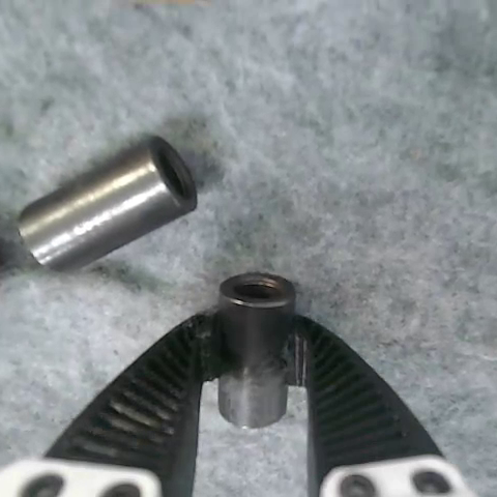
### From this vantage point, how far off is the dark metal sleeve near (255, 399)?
Looks like 11.0 centimetres.

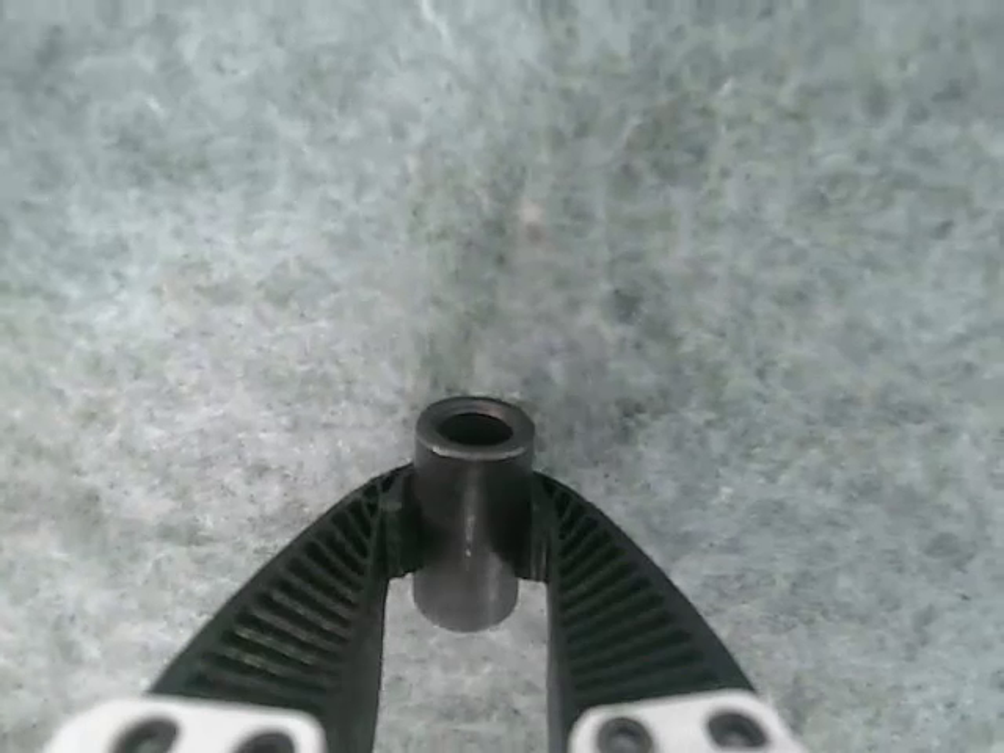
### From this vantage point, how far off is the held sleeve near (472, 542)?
Looks like 11.1 centimetres.

